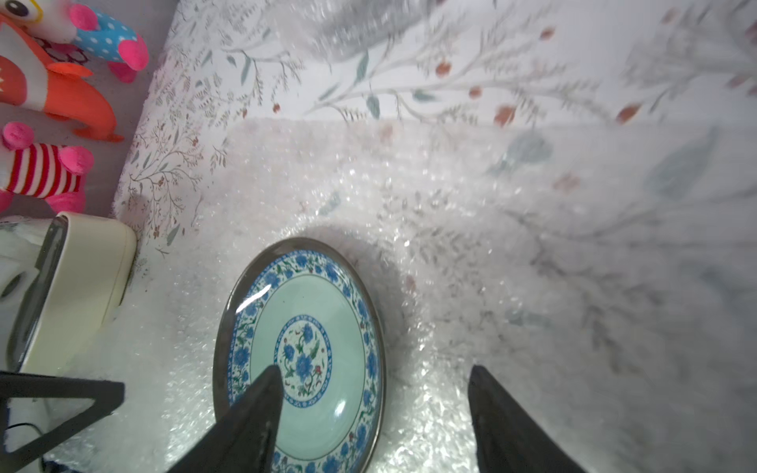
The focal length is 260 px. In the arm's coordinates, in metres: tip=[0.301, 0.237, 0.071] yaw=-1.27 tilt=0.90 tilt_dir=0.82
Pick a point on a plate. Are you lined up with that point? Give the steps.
Plate: pixel (301, 321)
Going straight down, the gripper lands at: (435, 361)
Error right in the image ≈ -0.095 m
Error up in the image ≈ 0.018 m
Image right, in the arm's axes = (cos(yaw), sin(yaw)) = (cos(-1.27), sin(-1.27)) = (0.296, -0.955)
Image up, in the arm's axes = (-sin(yaw), cos(yaw)) = (0.955, 0.296)
Move = error right * image right + error up * image up = -0.095 * (0.296, -0.955) + 0.018 * (0.955, 0.296) = (-0.011, 0.096) m
Target = tip + move = (0.301, 0.237) + (-0.011, 0.096) = (0.290, 0.333) m
Length of the move = sqrt((-0.011)^2 + 0.096^2) = 0.097 m
Lined up (within 0.02 m)? 0.097 >= 0.02, so no
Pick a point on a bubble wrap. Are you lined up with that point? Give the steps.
Bubble wrap: pixel (521, 273)
Going straight down, the gripper lands at: (435, 361)
Error right in the image ≈ 0.047 m
Error up in the image ≈ 0.041 m
Image right, in the arm's axes = (cos(yaw), sin(yaw)) = (cos(-1.27), sin(-1.27)) = (0.296, -0.955)
Image up, in the arm's axes = (-sin(yaw), cos(yaw)) = (0.955, 0.296)
Move = error right * image right + error up * image up = 0.047 * (0.296, -0.955) + 0.041 * (0.955, 0.296) = (0.053, -0.033) m
Target = tip + move = (0.301, 0.237) + (0.053, -0.033) = (0.354, 0.204) m
Length of the move = sqrt(0.053^2 + (-0.033)^2) = 0.062 m
Lined up (within 0.02 m)? 0.062 >= 0.02, so no
